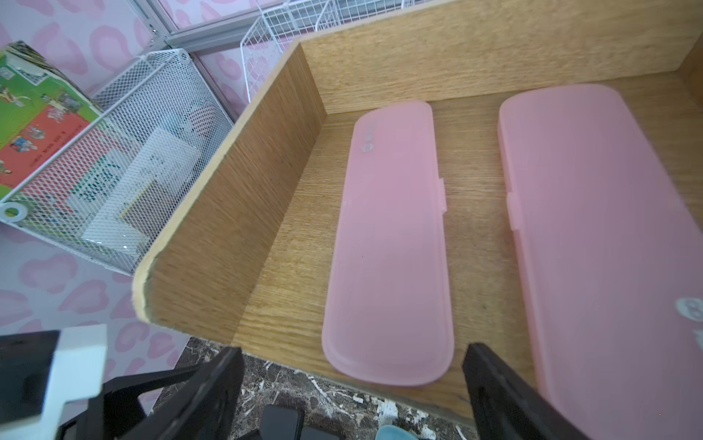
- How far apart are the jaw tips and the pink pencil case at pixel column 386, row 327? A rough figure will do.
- around 0.05 metres
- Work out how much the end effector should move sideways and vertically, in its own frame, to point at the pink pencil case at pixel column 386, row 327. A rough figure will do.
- right: 0.02 metres, down: 0.03 metres
